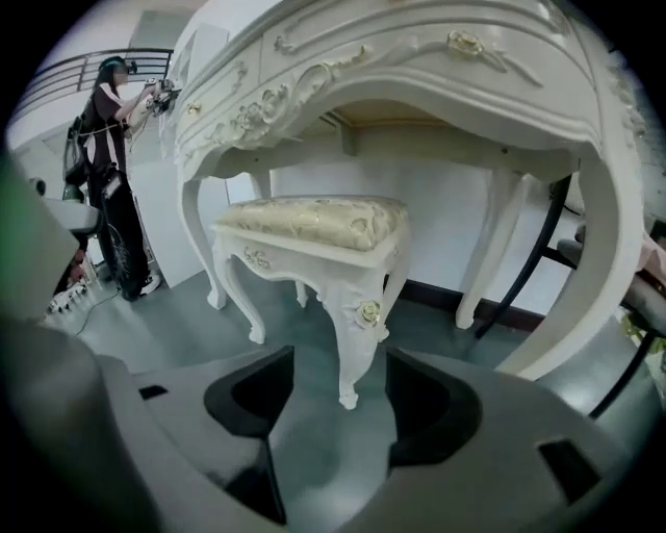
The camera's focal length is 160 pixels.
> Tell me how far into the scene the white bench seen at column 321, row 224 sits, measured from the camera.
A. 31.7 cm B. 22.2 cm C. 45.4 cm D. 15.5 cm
D. 15.5 cm
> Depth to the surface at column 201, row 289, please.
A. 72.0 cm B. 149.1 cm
A. 72.0 cm
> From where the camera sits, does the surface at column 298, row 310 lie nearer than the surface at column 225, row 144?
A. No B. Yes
A. No
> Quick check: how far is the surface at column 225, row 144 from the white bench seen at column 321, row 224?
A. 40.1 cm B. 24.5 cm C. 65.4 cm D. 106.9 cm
B. 24.5 cm
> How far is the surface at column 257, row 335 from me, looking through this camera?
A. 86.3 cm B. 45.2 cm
B. 45.2 cm
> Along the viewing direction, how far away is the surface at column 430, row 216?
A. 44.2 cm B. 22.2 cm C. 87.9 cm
A. 44.2 cm
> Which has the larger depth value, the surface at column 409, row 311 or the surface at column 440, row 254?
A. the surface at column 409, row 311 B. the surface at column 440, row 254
A. the surface at column 409, row 311
